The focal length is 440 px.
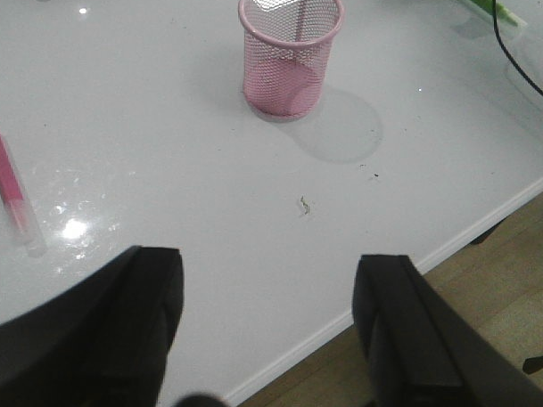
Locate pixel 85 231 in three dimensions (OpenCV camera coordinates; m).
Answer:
(-0.153, 0.023, 0.366)

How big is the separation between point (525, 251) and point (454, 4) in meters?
0.872

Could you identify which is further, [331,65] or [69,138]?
[331,65]

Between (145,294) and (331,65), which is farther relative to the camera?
(331,65)

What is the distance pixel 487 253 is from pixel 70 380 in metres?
1.255

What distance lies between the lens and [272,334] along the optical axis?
33.5 cm

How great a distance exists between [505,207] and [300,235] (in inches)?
7.44

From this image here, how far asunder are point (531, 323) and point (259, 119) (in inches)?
39.20

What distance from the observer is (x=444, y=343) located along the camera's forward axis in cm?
8.4

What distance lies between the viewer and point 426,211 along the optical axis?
0.393 m

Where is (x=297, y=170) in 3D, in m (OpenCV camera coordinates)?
(0.024, -0.031, 0.407)

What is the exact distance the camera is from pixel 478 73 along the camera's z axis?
479 mm

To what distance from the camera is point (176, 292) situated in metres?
0.110

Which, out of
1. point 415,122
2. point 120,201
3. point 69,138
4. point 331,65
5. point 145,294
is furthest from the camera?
point 331,65

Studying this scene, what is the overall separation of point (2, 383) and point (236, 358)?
275 mm

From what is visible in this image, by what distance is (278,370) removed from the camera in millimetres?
324

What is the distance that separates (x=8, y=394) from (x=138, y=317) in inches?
1.07

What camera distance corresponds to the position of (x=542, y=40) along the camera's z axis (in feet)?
1.675

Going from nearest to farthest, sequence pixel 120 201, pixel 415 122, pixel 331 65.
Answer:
1. pixel 120 201
2. pixel 415 122
3. pixel 331 65

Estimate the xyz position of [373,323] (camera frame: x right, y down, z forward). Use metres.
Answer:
(0.023, 0.027, 0.100)

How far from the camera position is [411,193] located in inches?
15.80

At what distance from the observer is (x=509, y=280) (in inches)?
44.93

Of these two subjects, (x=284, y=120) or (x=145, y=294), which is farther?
(x=284, y=120)
